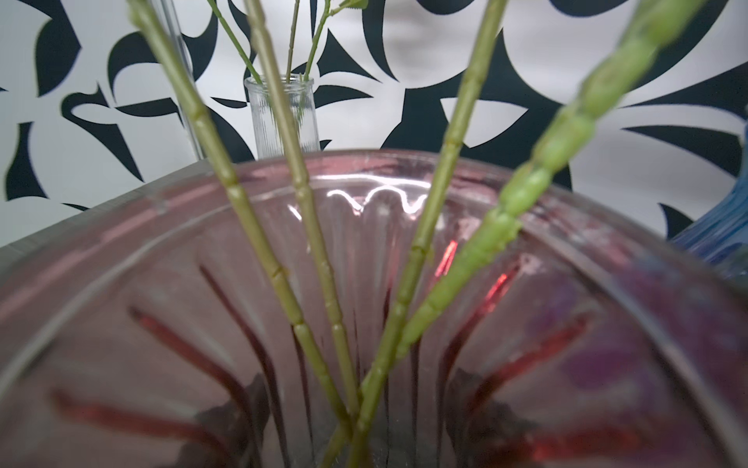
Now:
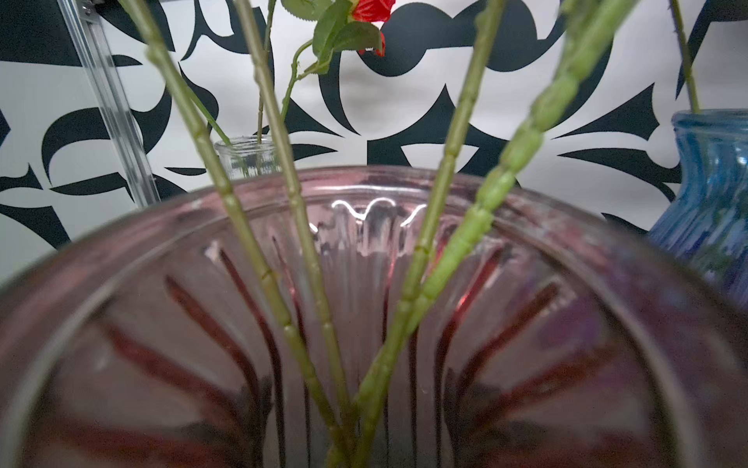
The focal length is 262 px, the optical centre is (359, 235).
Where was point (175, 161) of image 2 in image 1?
[220, 92]
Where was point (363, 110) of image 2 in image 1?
[406, 53]
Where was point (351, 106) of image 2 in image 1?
[393, 47]
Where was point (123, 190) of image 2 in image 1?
[175, 115]
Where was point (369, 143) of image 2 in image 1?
[407, 92]
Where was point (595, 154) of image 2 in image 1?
[671, 133]
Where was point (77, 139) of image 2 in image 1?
[136, 61]
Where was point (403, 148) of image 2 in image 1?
[443, 101]
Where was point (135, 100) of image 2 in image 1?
[186, 24]
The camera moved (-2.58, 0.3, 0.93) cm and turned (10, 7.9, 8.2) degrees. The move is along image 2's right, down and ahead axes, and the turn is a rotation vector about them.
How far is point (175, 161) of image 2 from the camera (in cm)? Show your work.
Same point in image 1: (220, 92)
Lens distortion: small, but non-square pixels can throw off triangulation
Depth by eye: about 53.8 cm
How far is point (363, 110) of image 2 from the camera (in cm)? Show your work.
Same point in image 1: (406, 53)
Lens distortion: small, but non-square pixels can throw off triangulation
Depth by eye: about 40.7 cm
